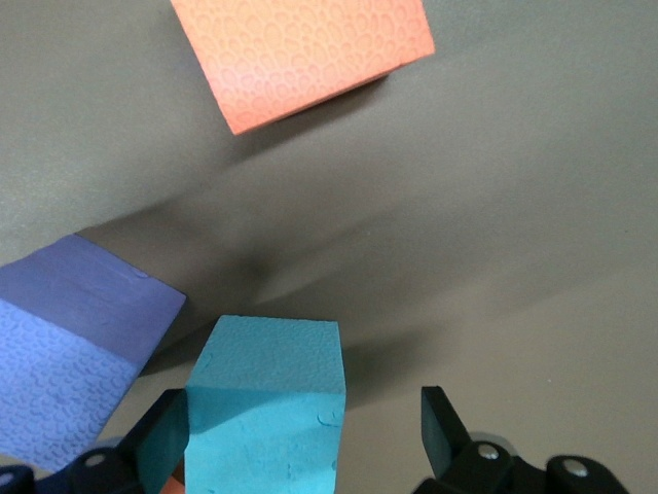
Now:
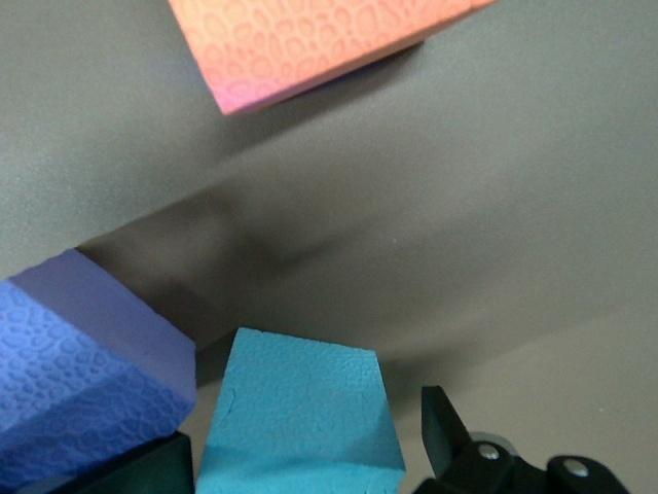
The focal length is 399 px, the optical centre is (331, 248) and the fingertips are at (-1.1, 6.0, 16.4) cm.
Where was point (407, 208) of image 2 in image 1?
[379, 207]
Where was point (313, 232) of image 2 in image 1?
[300, 227]
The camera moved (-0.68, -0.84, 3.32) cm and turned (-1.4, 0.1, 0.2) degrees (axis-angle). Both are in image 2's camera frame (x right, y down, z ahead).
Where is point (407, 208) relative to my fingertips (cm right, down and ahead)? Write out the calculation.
In image 1: (379, 207)
Lens distortion: small
Corrected for the turn = (379, 207) rotated by (1.4, -0.1, -0.2) degrees = (378, 197)
Shift in x = 378 − 407 = -29 px
Pixels from centre = 378 − 331 = 47 px
Depth = (focal length × move right − pixels from centre × move ahead) / shift = (399 × (-0.68) − 47 × 3.32) / (-29) = (-271.32 − 156.04) / (-29) = -427.36 / (-29) = 14.7 cm
Right of the camera = (x − centre x) × depth / focal length = (407 − 331) × 14.7 / 399 = 2.8 cm
Down from the camera = (y − centre y) × depth / focal length = (208 − 248) × 14.7 / 399 = -1.5 cm
Offset = (right, down, depth) − fingertips = (2.8, -1.5, 14.7) − (-1.1, 6.0, 16.4) = (3.9, -7.5, -1.7) cm
Is that point where the fingertips would close? no
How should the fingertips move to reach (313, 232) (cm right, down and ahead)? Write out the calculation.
In image 1: (300, 227)
Lens distortion: small
Corrected for the turn = (300, 227) rotated by (1.4, -0.1, -0.2) degrees = (299, 217)
Shift in y = 217 − 232 = -15 px
Pixels from centre = 217 − 248 = -31 px
Depth = (focal length × move down − pixels from centre × move ahead) / shift = (399 × (-0.84) − (-31) × 3.32) / (-15) = (-335.16 − (-102.92)) / (-15) = -232.24 / (-15) = 15.5 cm
Right of the camera = (x − centre x) × depth / focal length = (313 − 331) × 15.5 / 399 = -0.7 cm
Down from the camera = (y − centre y) × depth / focal length = (232 − 248) × 15.5 / 399 = -0.6 cm
Offset = (right, down, depth) − fingertips = (-0.7, -0.6, 15.5) − (-1.1, 6.0, 16.4) = (0.4, -6.6, -0.9) cm
Is that point where the fingertips would close? no
